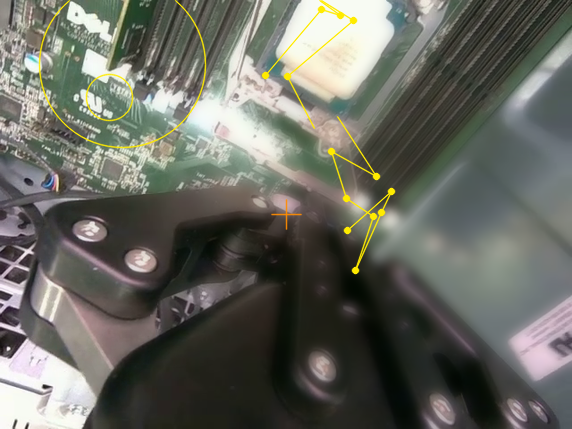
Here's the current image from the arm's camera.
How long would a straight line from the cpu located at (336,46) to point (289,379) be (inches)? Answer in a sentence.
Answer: The cpu located at (336,46) and point (289,379) sit about 5.8 inches from each other.
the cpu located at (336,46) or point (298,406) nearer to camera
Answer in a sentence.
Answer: Of the cpu located at (336,46) and point (298,406), the shallower in depth is point (298,406).
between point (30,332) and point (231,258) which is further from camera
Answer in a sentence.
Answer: As for point (30,332) and point (231,258), the farther away is point (231,258).
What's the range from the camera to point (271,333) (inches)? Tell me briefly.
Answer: The camera's distance to point (271,333) comes out to 3.0 inches.
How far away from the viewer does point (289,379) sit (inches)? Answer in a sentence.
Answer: From where the picture was taken, point (289,379) is about 2.4 inches away.
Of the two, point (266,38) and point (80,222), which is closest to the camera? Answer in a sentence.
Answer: Comparing point (266,38) with point (80,222), the nearer to the camera is point (80,222).
